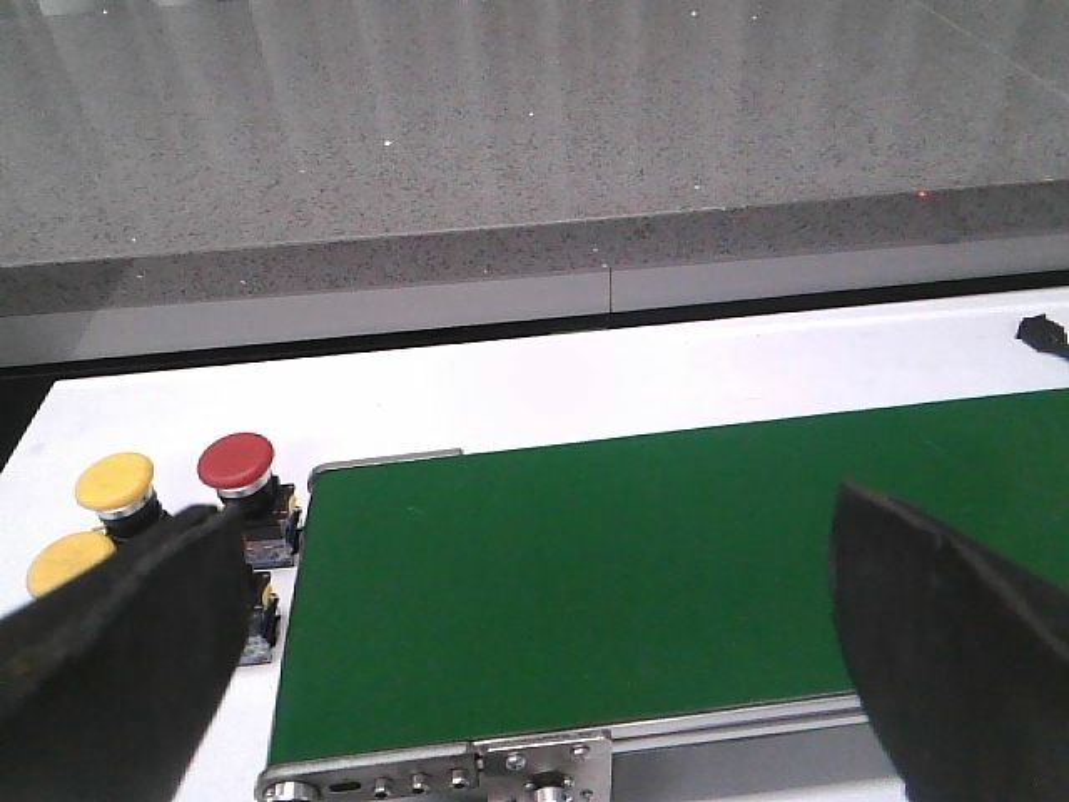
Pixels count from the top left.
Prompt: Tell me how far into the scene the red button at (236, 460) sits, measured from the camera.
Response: Around 424 mm.

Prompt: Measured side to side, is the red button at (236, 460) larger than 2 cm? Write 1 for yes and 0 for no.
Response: 1

